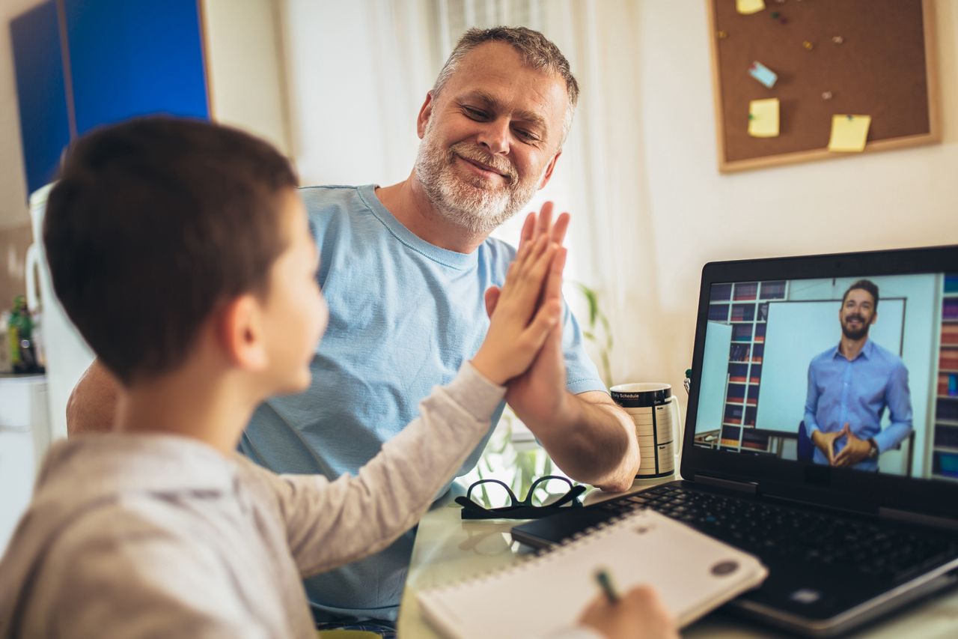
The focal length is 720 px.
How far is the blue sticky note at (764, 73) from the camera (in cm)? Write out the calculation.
Opposite edges: (750, 65), (775, 83)
Physical span ≈ 8.4 cm
Apparent span = √((775 - 750)² + (83 - 65)²) = 31 px
Distance = focal length × physical span / apparent span = 720 × 8.4 / 31 = 195.1 cm
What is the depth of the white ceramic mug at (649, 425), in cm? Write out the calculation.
Opposite edges: (640, 383), (668, 477)
Physical span ≈ 15.3 cm
Apparent span = √((668 - 640)² + (477 - 383)²) = 98 px
Distance = focal length × physical span / apparent span = 720 × 15.3 / 98 = 112.4 cm
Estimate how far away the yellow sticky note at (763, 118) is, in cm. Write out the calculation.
Opposite edges: (763, 99), (763, 137)
Physical span ≈ 10.7 cm
Apparent span = 137 - 99 = 38 px
Distance = focal length × physical span / apparent span = 720 × 10.7 / 38 = 202.7 cm
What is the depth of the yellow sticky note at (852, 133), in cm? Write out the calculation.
Opposite edges: (830, 133), (868, 133)
Physical span ≈ 9.9 cm
Apparent span = 868 - 830 = 38 px
Distance = focal length × physical span / apparent span = 720 × 9.9 / 38 = 187.6 cm
